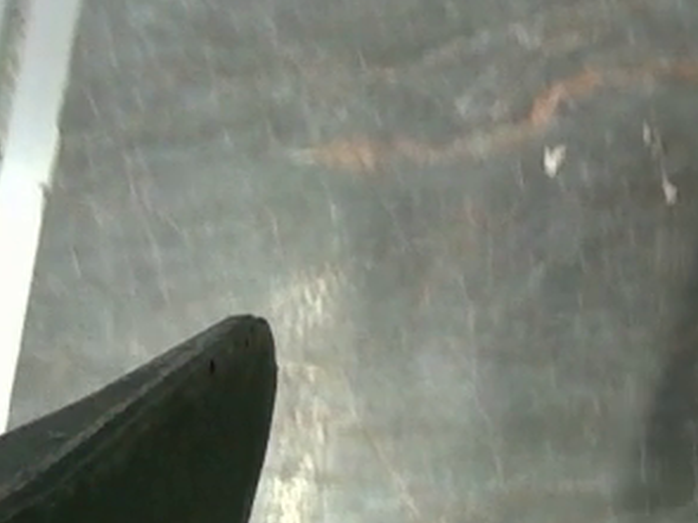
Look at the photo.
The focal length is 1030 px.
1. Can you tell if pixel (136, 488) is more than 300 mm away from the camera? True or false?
false
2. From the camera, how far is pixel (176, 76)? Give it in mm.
401
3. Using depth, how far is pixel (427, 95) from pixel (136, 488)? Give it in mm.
300
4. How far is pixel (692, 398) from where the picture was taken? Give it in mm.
390
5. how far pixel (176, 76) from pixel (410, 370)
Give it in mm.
141
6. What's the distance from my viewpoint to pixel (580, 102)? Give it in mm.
389
